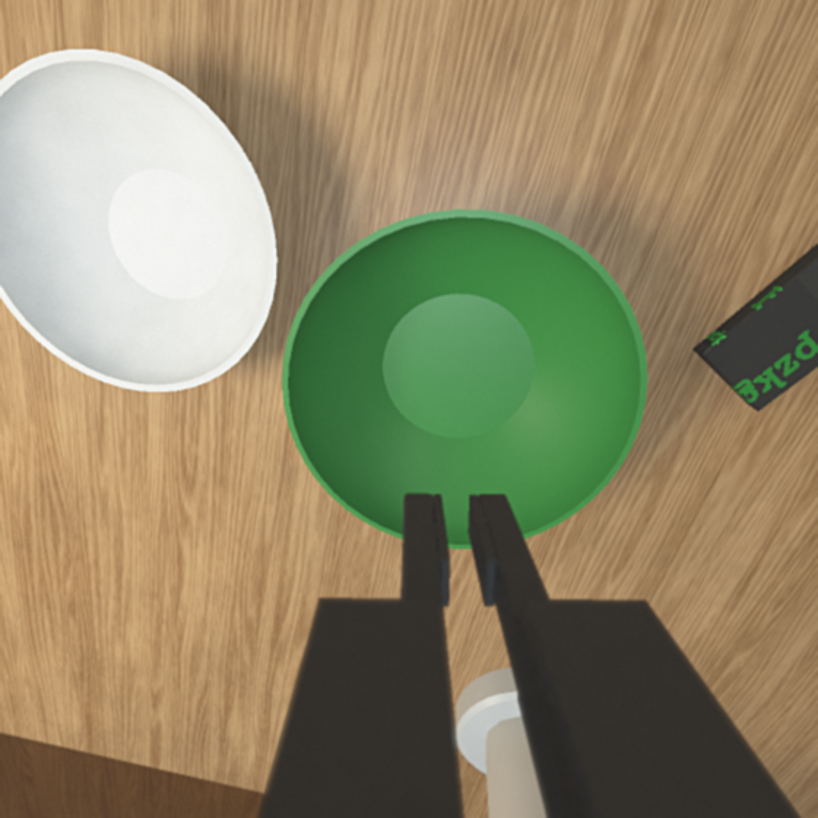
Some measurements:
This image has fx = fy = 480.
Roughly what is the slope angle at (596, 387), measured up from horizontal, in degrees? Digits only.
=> 51
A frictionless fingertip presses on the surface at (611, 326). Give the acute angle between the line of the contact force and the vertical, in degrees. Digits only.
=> 62
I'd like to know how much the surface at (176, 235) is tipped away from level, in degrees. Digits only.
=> 0
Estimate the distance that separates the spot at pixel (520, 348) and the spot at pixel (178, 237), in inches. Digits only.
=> 7
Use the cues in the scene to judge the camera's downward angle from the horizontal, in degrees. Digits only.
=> 66
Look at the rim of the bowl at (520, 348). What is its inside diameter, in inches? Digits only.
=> 5
